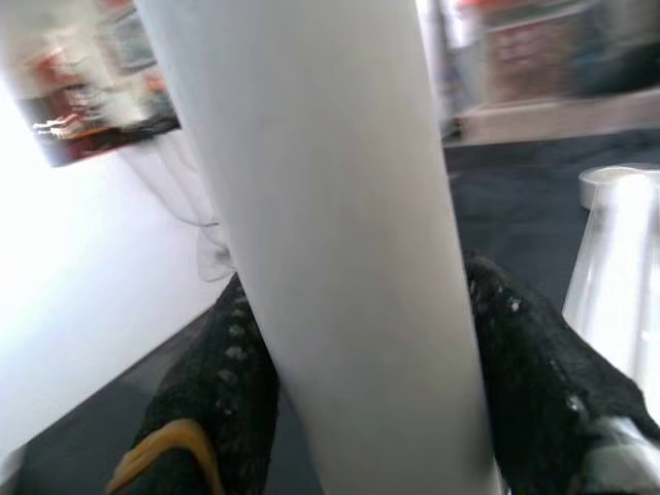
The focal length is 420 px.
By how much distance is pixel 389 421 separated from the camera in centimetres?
6.5

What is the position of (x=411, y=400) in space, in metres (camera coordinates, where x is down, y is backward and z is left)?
(0.024, -0.063, -0.012)

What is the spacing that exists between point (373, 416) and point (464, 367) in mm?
16

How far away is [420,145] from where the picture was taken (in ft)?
0.182

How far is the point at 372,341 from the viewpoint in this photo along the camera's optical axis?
60 mm

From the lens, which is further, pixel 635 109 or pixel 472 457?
pixel 635 109

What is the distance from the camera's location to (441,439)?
2.59 inches

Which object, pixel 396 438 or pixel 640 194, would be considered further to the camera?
pixel 640 194

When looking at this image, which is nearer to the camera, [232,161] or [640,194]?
[232,161]

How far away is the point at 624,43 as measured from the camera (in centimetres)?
83.6

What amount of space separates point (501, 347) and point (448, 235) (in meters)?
0.022

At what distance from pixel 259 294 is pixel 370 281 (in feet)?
0.056

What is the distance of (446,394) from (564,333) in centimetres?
2.0

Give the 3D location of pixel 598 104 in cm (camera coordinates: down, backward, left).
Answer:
(-28.6, -87.6, -56.5)

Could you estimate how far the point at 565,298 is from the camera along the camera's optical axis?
329 millimetres

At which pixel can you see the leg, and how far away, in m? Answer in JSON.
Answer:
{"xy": [330, 207], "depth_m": 0.056}

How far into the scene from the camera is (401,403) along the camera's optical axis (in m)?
0.063

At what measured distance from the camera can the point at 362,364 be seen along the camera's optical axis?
6.1 centimetres
